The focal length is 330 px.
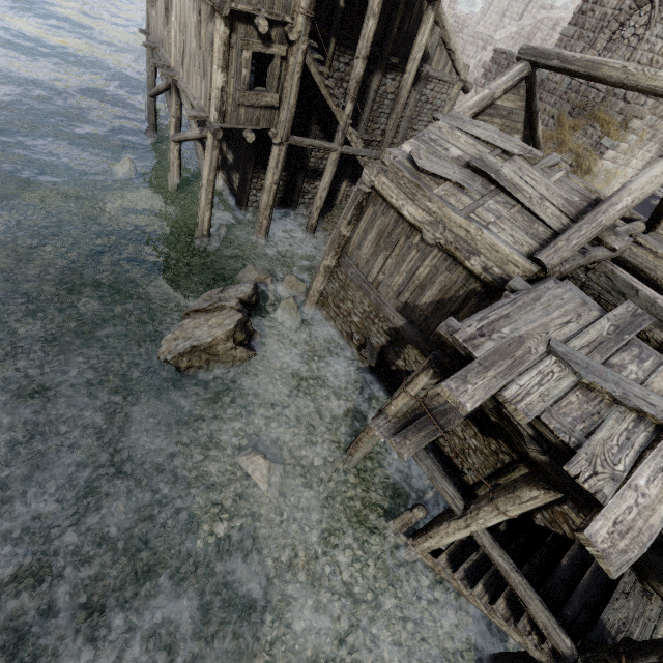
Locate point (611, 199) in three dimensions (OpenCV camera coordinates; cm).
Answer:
(524, -247, 620)

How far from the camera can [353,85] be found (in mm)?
11289

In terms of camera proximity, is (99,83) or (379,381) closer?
(379,381)

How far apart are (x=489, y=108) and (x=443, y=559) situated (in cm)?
1141

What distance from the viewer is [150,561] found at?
637cm

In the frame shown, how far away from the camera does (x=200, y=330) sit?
841 centimetres

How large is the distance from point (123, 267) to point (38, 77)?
706 inches

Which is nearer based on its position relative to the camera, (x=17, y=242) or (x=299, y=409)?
(x=299, y=409)

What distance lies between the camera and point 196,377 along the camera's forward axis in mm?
9258

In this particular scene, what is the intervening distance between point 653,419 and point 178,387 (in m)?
9.51

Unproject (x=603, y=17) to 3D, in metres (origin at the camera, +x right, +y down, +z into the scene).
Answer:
(12.30, -14.23, 15.00)

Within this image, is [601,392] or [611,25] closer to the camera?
[601,392]

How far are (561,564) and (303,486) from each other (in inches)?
211

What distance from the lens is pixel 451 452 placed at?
28.3 ft

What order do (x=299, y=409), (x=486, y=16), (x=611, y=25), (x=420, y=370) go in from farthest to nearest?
(x=486, y=16) → (x=611, y=25) → (x=299, y=409) → (x=420, y=370)

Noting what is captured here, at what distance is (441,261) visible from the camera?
300 inches

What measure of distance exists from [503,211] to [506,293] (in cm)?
237

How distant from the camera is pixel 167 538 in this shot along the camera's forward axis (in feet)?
21.9

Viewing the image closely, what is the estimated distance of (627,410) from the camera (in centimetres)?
439

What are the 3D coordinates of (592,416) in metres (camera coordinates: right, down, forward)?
(3.37, 1.10, 4.29)

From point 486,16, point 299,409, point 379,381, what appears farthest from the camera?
point 486,16

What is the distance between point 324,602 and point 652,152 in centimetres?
2428

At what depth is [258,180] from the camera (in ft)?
47.4
